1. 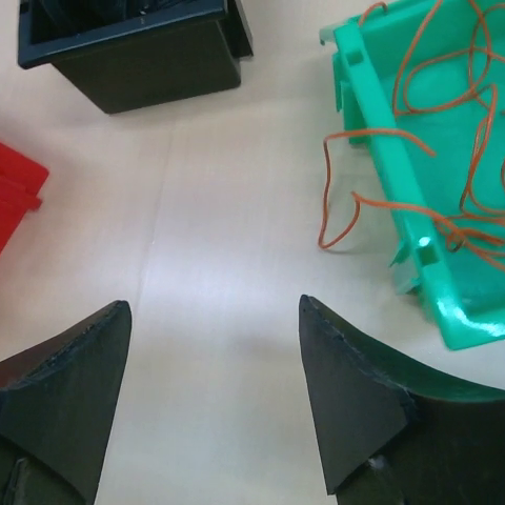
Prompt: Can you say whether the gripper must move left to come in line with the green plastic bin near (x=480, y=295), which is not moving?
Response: no

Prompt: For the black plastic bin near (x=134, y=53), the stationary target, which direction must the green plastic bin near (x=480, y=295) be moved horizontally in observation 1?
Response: left

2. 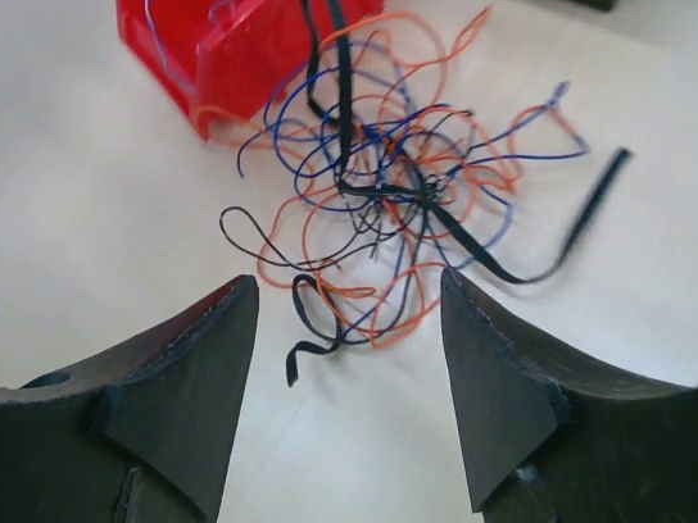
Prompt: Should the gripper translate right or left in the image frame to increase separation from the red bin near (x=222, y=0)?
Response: right

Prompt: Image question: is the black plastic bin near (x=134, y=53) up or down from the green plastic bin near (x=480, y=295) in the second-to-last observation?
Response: up

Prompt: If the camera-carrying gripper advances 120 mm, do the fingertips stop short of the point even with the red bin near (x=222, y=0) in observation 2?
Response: yes

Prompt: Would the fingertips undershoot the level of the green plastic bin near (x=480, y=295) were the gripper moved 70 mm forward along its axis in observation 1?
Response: no

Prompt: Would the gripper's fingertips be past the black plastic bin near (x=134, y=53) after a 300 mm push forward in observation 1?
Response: yes

